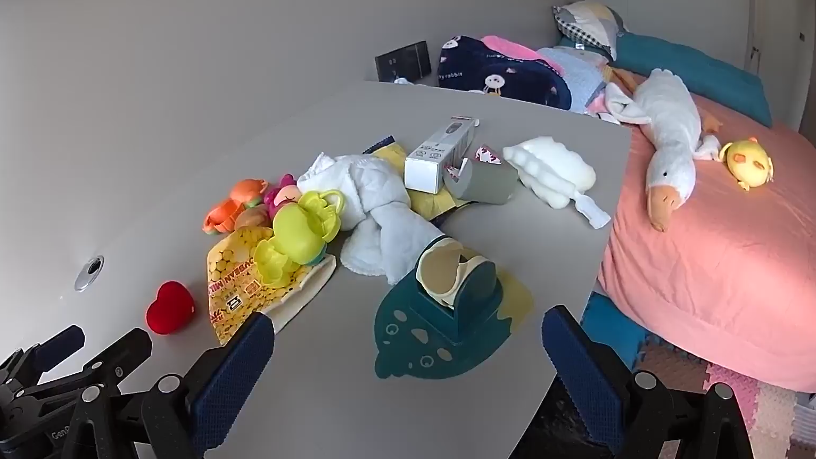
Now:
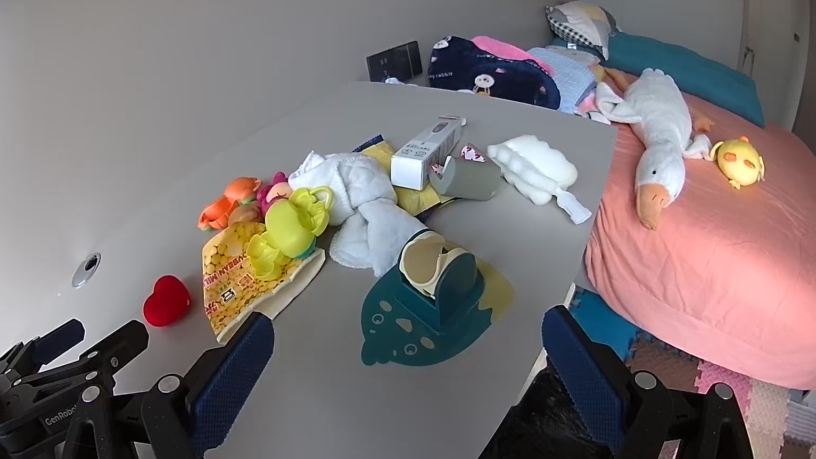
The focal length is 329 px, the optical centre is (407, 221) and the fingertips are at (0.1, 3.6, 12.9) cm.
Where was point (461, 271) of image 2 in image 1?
[481, 280]
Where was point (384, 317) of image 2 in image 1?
[399, 327]
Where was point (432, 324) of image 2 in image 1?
[449, 334]
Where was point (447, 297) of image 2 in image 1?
[466, 307]
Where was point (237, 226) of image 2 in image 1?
[244, 231]
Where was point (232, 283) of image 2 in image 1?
[239, 290]
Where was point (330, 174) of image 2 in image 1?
[341, 177]
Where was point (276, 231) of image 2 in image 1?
[284, 236]
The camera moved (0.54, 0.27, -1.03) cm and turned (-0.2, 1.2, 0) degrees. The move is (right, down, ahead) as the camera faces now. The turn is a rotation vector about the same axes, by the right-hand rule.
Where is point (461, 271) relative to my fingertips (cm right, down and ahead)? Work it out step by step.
Match in image 1: (481, 280)
Lens distortion: small
With the camera's turn undone = (481, 280) rotated by (0.2, -1.2, 0) degrees = (474, 279)
Shift in x = 474 − 461 = 13 px
Pixels from centre = 474 − 407 = 67 px
Depth = (focal length × move right − pixels from centre × move ahead) ÷ shift = (329 × 0.54 − 67 × (-1.03)) ÷ 13 = (177.66 − (-69.01)) ÷ 13 = 246.67 ÷ 13 = 19.0 cm
Right of the camera = (x − centre x) × depth ÷ focal length = (461 − 407) × 19.0 ÷ 329 = 3.1 cm
Down from the camera = (y − centre y) × depth ÷ focal length = (271 − 221) × 19.0 ÷ 329 = 2.9 cm
Offset = (right, down, depth) − fingertips = (3.1, 2.9, 19.0) − (0.1, 3.6, 12.9) = (3.0, -0.7, 6.1) cm
Between the fingers? no
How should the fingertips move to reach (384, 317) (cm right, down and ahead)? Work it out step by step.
Match in image 1: (399, 327)
Lens distortion: small
With the camera's turn undone = (399, 327) rotated by (0.2, -1.2, 0) degrees = (392, 326)
Shift in y = 326 − 317 = 9 px, too small to triangulate
Depth ≈ 20.5 cm
Right of the camera ≈ -1.5 cm
Down from the camera ≈ 6.2 cm
Offset = (right, down, depth) − fingertips = (-1.5, 6.2, 20.5) − (0.1, 3.6, 12.9) = (-1.6, 2.6, 7.6) cm
Between the fingers? no
